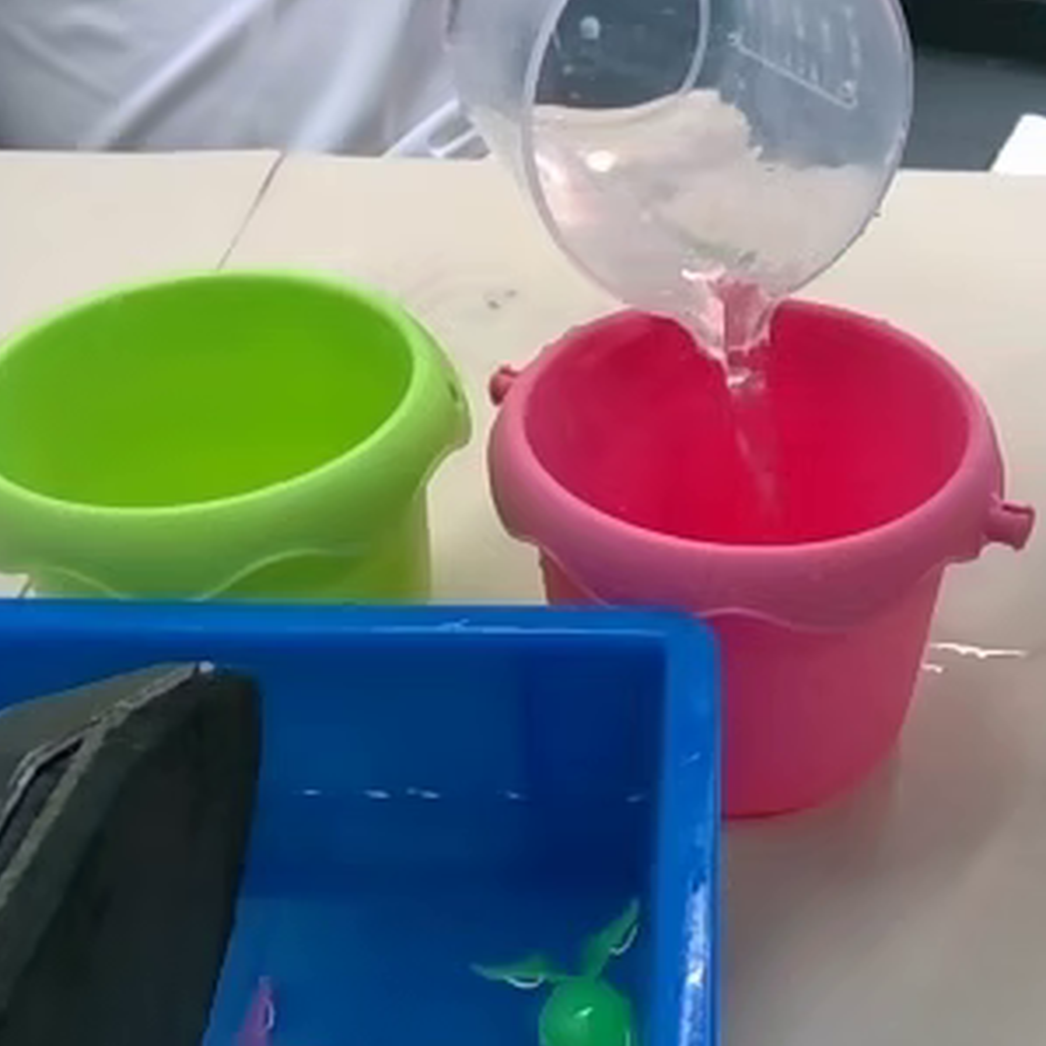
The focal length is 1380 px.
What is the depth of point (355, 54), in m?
0.863
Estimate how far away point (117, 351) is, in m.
0.359
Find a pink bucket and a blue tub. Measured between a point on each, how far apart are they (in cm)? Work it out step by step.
Pink bucket: pixel (813, 550), depth ~ 28.2 cm
Blue tub: pixel (481, 778), depth ~ 29.0 cm
Difference in the image plane ~ 8.4 cm
Depth difference = 29.0 - 28.2 = 0.8 cm
Total distance = sqrt(difference in the image plane**2 + depth difference**2) = sqrt(8.4**2 + 0.8**2) = 8.4 cm
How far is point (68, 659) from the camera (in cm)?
28.5
